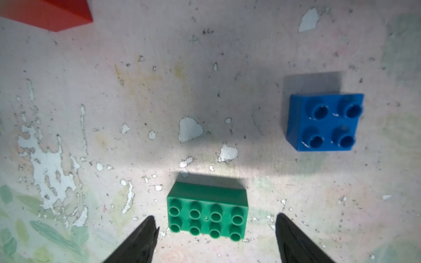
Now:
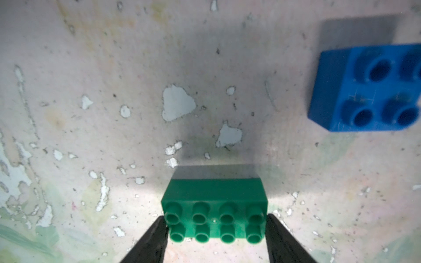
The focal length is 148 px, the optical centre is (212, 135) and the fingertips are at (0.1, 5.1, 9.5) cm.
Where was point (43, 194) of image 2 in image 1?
[82, 198]
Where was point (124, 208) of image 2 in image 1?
[144, 211]
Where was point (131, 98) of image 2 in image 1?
[157, 126]
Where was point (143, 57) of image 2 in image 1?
[167, 99]
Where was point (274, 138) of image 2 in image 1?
[262, 155]
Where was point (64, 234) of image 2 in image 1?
[93, 234]
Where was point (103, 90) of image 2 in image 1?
[138, 120]
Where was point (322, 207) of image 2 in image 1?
[308, 214]
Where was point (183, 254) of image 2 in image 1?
[191, 256]
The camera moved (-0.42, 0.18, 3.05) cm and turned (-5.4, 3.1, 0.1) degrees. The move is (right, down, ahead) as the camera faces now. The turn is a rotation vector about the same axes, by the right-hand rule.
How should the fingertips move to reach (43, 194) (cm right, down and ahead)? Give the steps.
In image 1: (82, 198)
Lens distortion: small
Without the rotation = (82, 198) rotated by (5.4, -3.1, -0.1) degrees = (72, 185)
Shift in x = 72 - 43 = 29 px
Pixels from centre = 72 - 212 = -140 px
Depth = (focal length × move right - pixels from centre × move ahead) / shift = (148 × (-0.42) - (-140) × 3.05) / 29 = (-62.16 - (-427)) / 29 = 364.84 / 29 = 12.6 cm
Right of the camera ≈ -14.5 cm
Down from the camera ≈ 4.7 cm
Offset = (right, down, depth) - fingertips = (-14.5, 4.7, 12.6) - (0.1, 5.1, 9.5) = (-14.6, -0.4, 3.1) cm
Between the fingers? no
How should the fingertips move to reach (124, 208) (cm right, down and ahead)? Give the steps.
In image 1: (144, 211)
Lens distortion: small
Without the rotation = (144, 211) rotated by (5.4, -3.1, -0.1) degrees = (137, 196)
Shift in x = 137 - 124 = 13 px
Pixels from centre = 137 - 212 = -75 px
Depth = (focal length × move right - pixels from centre × move ahead) / shift = (148 × (-0.42) - (-75) × 3.05) / 13 = (-62.16 - (-228.75)) / 13 = 166.59 / 13 = 12.8 cm
Right of the camera ≈ -7.6 cm
Down from the camera ≈ 5.9 cm
Offset = (right, down, depth) - fingertips = (-7.6, 5.9, 12.8) - (0.1, 5.1, 9.5) = (-7.7, 0.8, 3.3) cm
Between the fingers? no
